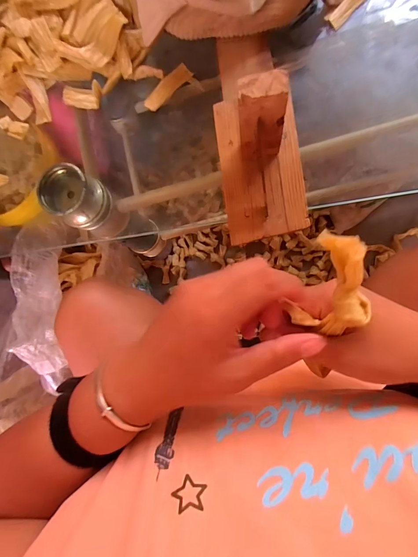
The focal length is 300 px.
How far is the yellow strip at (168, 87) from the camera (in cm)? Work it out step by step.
Opposite edges: (145, 107), (189, 70)
Real size ≈ 7.5 cm
Size in the image = sqrt((189 - 145)^2 + (107 - 70)^2) = 57 px
Depth = focal length * real size / size in the image = 300 * 7.5 / 57 = 39.5 cm
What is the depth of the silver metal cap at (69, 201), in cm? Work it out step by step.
Opposite edges: (41, 176), (106, 217)
Real size ≈ 11.4 cm
Size in the image = sqrt((106 - 41)^2 + (217 - 176)^2) = 77 px
Depth = focal length * real size / size in the image = 300 * 11.4 / 77 = 44.4 cm
